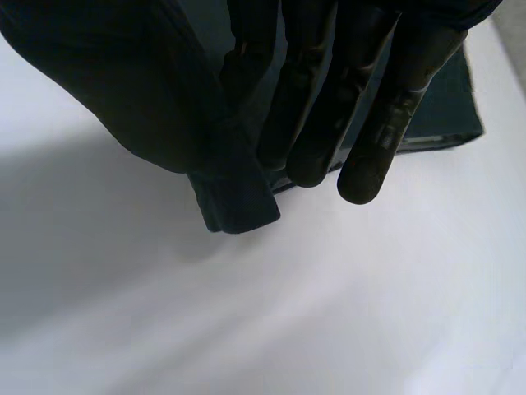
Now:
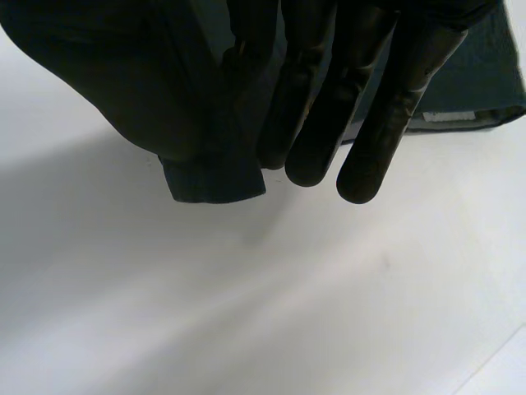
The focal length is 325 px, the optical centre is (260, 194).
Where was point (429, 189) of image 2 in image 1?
[340, 314]
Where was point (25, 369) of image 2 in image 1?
out of view
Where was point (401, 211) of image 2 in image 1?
[304, 350]
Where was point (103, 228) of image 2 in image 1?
out of view
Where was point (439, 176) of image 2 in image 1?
[352, 294]
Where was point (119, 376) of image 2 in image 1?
out of view
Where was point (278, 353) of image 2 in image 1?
out of view
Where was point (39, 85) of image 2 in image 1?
out of view
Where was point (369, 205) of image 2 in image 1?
[260, 352]
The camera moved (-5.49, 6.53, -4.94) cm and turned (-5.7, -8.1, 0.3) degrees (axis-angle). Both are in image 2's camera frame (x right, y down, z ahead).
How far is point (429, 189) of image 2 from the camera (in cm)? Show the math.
Match in image 1: (340, 314)
Lens distortion: small
With the camera's turn undone = (340, 314) rotated by (5.7, 8.1, -0.3) degrees = (388, 282)
Shift in y = 282 − 189 = 93 px
Pixels from centre = 282 − 194 = 88 px
Depth = (focal length × move down − pixels from centre × move ahead) / shift = (325 × 6.53 − 88 × (-4.94)) / 93 = (2122.25 − (-434.72)) / 93 = 2556.97 / 93 = 27.5 cm
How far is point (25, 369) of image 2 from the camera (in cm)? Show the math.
Match in image 1: out of view, so can't triangulate
Estimated depth ≈ 15.7 cm
